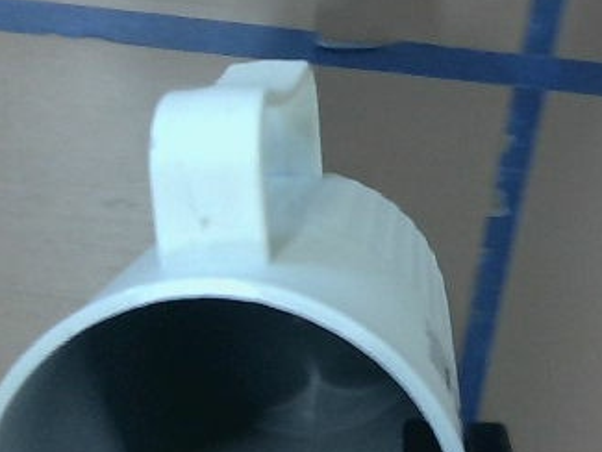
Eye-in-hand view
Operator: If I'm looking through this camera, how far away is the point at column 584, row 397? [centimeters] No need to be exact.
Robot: approx. 28 centimeters
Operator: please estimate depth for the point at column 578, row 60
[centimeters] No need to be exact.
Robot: approx. 24 centimeters
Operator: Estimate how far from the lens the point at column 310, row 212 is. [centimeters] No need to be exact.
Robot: approx. 18 centimeters
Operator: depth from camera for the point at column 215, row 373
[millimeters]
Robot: approx. 227 millimeters
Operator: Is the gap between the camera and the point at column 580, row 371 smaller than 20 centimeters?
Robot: nope
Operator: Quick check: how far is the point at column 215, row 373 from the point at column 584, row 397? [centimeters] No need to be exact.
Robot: approx. 13 centimeters
